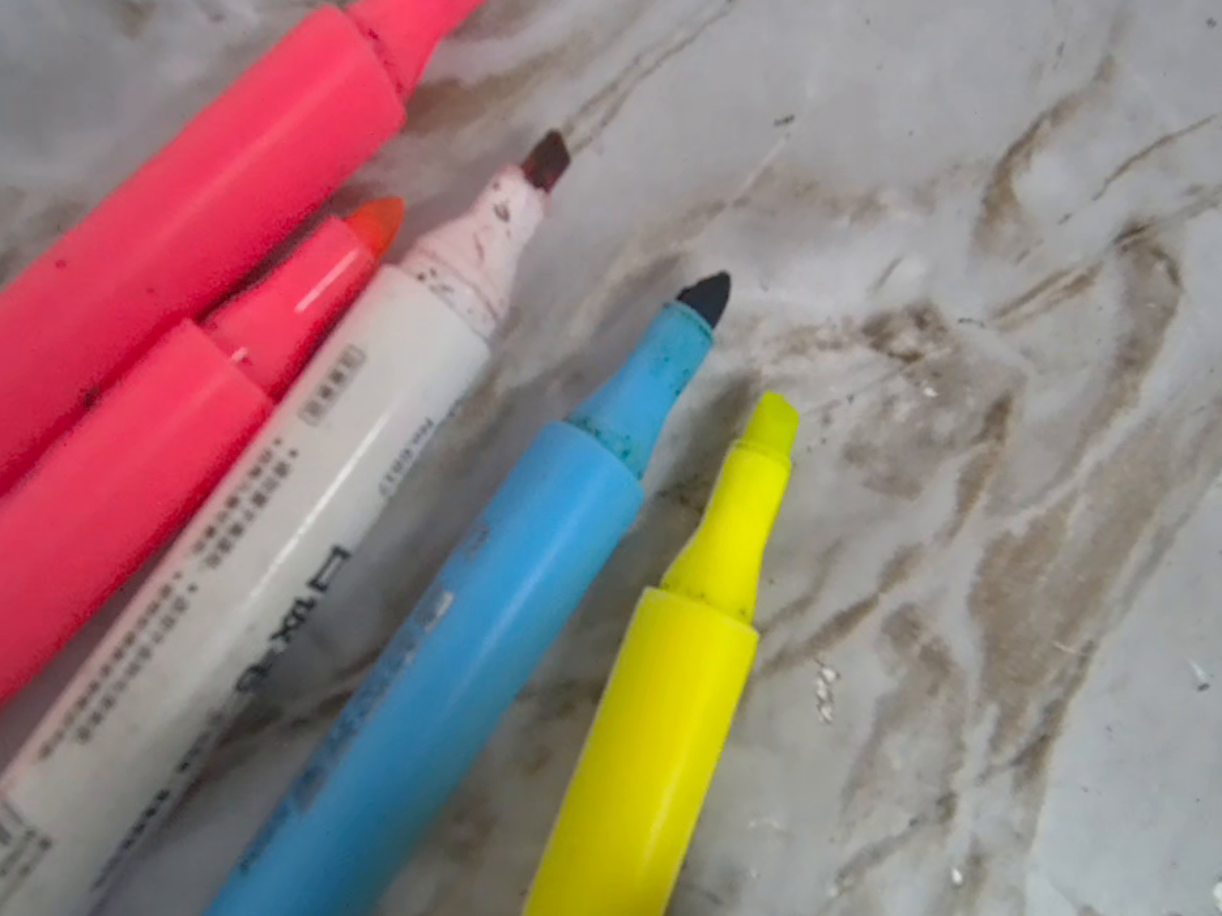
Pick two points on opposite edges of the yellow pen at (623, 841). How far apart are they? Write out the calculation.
Real span ~ 1.4 cm
Edges: (558, 818), (682, 863)
Span in the image = sqrt((682 - 558)**2 + (863 - 818)**2) = 132 px
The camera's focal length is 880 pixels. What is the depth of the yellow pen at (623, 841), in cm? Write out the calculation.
Depth = focal length * real span / span in the image = 880 * 1.4 / 132 = 9.3 cm
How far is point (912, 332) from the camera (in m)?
0.12
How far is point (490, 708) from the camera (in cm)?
9.9
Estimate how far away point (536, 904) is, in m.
0.10
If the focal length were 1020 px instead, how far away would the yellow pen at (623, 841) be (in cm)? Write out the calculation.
Depth = focal length * real span / span in the image = 1020 * 1.4 / 132 = 10.8 cm
